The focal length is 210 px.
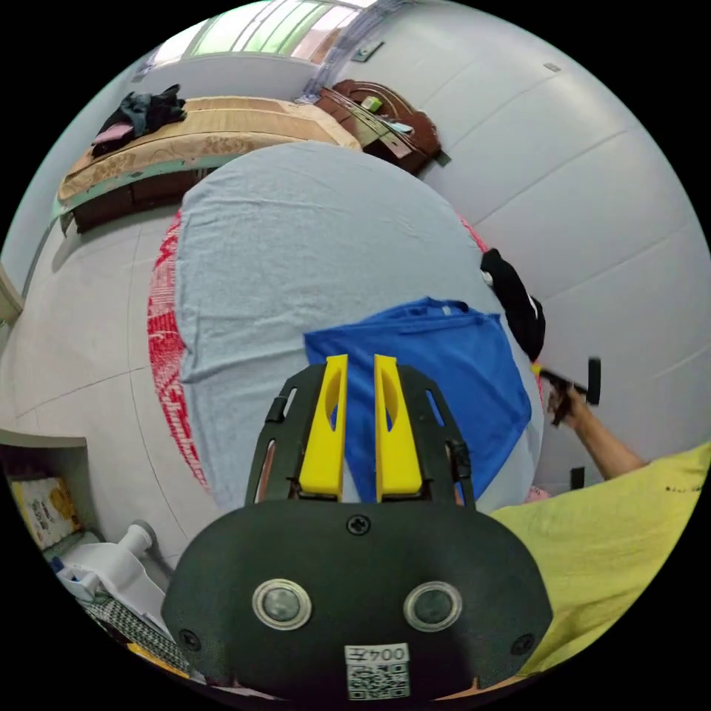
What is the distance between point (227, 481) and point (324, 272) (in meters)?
0.292

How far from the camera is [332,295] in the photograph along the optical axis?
11.24 inches

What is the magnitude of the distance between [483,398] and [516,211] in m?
1.116

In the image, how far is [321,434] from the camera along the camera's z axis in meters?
0.077

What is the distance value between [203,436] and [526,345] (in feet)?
3.153

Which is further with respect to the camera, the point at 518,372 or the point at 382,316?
the point at 518,372

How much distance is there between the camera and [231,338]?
20.2 centimetres

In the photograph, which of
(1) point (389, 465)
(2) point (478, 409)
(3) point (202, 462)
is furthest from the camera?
(2) point (478, 409)

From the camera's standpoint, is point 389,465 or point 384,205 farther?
point 384,205

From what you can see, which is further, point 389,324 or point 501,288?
point 501,288

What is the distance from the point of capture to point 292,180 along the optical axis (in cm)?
32.5

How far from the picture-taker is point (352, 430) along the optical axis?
0.776 feet

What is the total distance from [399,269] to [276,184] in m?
0.308

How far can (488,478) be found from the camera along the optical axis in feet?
1.097

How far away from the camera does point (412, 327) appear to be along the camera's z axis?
0.337 metres

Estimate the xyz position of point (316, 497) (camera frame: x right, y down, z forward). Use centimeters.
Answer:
(-1.4, 4.5, 6.0)

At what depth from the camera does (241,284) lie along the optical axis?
222 millimetres

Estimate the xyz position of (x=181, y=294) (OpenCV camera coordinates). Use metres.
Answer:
(-0.205, -0.078, 0.179)

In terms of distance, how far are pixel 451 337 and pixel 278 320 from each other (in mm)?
329

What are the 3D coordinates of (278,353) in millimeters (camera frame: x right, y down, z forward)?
(-91, -9, 225)

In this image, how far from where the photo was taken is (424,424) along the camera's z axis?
80mm

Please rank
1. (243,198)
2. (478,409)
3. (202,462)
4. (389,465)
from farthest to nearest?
(478,409) → (243,198) → (202,462) → (389,465)

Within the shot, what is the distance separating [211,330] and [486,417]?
51.2 centimetres
